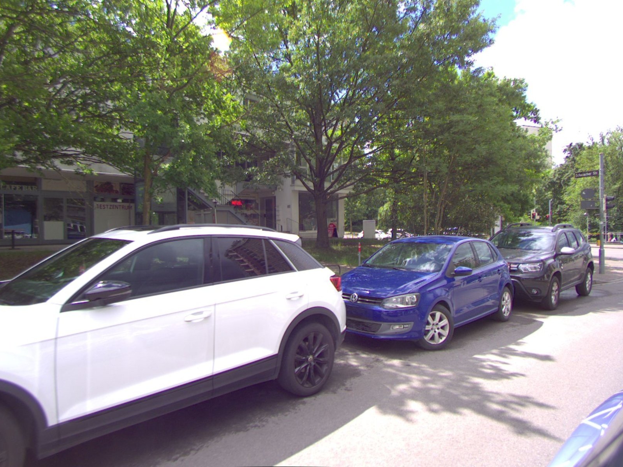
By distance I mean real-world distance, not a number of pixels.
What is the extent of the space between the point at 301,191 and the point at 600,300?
23.5 m

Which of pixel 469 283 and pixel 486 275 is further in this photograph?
pixel 486 275

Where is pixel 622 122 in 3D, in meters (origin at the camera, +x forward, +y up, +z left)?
(51.43, 13.44, -39.05)

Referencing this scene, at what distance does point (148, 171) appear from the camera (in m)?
9.52

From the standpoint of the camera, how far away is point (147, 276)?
13.1 feet

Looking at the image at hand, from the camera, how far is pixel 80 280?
139 inches

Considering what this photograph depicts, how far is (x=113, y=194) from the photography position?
2035cm

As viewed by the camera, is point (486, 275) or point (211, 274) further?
point (486, 275)

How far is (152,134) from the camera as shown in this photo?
7.59 m

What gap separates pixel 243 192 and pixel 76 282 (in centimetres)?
2508

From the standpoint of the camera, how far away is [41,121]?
7827 mm

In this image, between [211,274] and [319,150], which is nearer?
[211,274]

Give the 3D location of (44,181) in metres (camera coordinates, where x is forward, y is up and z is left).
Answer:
(18.21, 2.46, 13.18)

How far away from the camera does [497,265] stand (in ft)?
21.6

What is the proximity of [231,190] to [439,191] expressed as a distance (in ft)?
46.5

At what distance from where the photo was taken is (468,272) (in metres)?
5.61

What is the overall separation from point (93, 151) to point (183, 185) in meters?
2.80

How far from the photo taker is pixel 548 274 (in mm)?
7763

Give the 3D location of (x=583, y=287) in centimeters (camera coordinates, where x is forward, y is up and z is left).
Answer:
(983, -124, -653)

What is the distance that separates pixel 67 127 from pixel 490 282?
8409 mm

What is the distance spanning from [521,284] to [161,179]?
7627mm

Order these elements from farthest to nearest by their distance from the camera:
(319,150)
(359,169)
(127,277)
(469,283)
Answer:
(359,169) > (319,150) > (469,283) > (127,277)

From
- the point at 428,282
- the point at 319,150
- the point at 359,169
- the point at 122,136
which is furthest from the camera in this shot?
the point at 359,169
